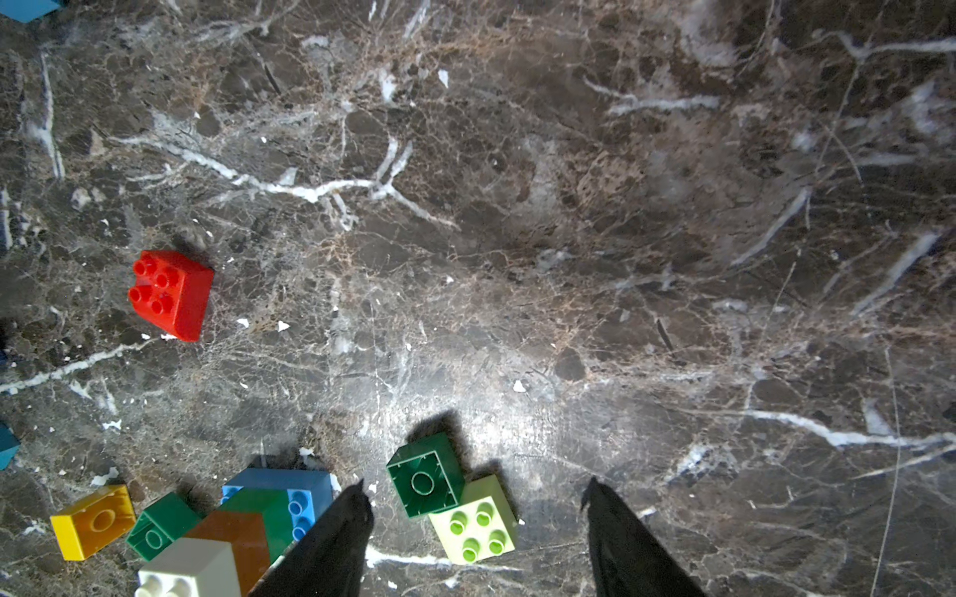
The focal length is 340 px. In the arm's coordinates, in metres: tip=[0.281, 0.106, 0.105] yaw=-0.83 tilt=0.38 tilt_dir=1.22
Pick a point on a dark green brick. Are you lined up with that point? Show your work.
Dark green brick: at (426, 474)
Where the gripper would land: (507, 380)
Gap right in the image ~ -0.041 m
Gap up in the image ~ -0.045 m
Image right, in the arm's axes = (cos(yaw), sin(yaw)) = (cos(-0.83), sin(-0.83)) = (0.675, -0.738)
Image up, in the arm's axes = (-sin(yaw), cos(yaw)) = (0.738, 0.675)
Move = gap right * image right + gap up * image up = -0.041 * (0.675, -0.738) + (-0.045) * (0.738, 0.675) = (-0.061, 0.000) m
New position = tip + move = (0.281, 0.106) + (-0.061, 0.000) = (0.220, 0.106) m
Length of the move = sqrt((-0.061)**2 + 0.000**2) = 0.061 m
Lined up (within 0.02 m)? 0.061 >= 0.02, so no
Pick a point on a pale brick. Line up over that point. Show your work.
Pale brick: at (473, 520)
Where the gripper would land: (507, 380)
Gap right in the image ~ -0.017 m
Gap up in the image ~ -0.069 m
Image right, in the arm's axes = (cos(yaw), sin(yaw)) = (cos(-0.83), sin(-0.83)) = (0.675, -0.738)
Image up, in the arm's axes = (-sin(yaw), cos(yaw)) = (0.738, 0.675)
Move = gap right * image right + gap up * image up = -0.017 * (0.675, -0.738) + (-0.069) * (0.738, 0.675) = (-0.062, -0.034) m
New position = tip + move = (0.281, 0.106) + (-0.062, -0.034) = (0.219, 0.072) m
Length of the move = sqrt((-0.062)**2 + (-0.034)**2) = 0.071 m
Lined up before the move (within 0.02 m)? 0.071 >= 0.02, so no
